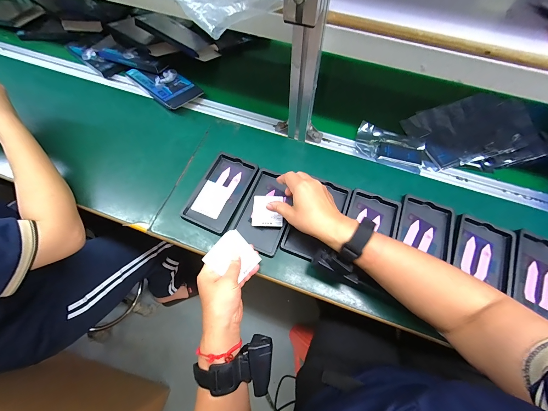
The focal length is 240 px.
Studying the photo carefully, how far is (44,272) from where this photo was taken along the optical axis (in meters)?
0.53

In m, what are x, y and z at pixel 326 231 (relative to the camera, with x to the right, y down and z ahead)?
(0.072, 0.036, 0.330)

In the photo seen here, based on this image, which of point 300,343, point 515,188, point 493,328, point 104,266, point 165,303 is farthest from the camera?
point 165,303

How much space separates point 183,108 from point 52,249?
374mm

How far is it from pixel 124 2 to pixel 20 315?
0.66 meters

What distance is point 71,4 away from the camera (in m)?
0.61

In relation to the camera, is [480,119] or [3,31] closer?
[480,119]

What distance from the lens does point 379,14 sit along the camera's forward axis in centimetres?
48.7

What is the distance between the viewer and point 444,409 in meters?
0.22

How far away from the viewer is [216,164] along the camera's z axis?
19.38 inches

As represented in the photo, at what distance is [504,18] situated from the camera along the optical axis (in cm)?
35.6

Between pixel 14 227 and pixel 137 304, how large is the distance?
71.7 centimetres

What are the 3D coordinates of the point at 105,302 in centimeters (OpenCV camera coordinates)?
(-45.6, 26.1, 63.8)

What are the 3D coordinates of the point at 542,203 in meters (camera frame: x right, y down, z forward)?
(0.531, -0.005, 0.468)

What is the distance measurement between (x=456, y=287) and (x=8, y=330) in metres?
0.82

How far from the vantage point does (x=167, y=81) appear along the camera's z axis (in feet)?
1.85

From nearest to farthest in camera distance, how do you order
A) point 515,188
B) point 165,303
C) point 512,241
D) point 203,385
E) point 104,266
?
point 203,385 → point 512,241 → point 515,188 → point 104,266 → point 165,303

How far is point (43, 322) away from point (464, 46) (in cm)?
94.4

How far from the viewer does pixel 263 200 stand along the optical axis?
46.2 centimetres

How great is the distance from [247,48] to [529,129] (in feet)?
2.18

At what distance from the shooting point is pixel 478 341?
0.26m

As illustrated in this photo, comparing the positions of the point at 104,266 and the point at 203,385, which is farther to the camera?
the point at 104,266

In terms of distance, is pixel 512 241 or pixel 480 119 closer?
pixel 512 241
